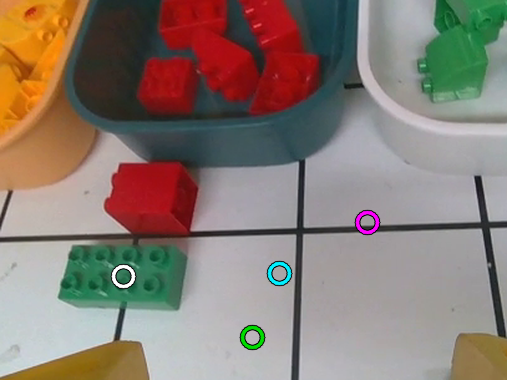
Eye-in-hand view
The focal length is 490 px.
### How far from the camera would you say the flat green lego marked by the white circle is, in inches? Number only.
10.4

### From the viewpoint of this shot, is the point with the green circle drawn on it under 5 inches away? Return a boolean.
false

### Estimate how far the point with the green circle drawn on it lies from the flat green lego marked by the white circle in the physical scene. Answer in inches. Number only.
3.0

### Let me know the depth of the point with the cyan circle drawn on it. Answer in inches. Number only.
10.6

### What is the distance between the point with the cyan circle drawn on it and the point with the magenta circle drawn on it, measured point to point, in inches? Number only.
2.2

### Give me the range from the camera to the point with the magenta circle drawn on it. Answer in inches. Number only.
10.6

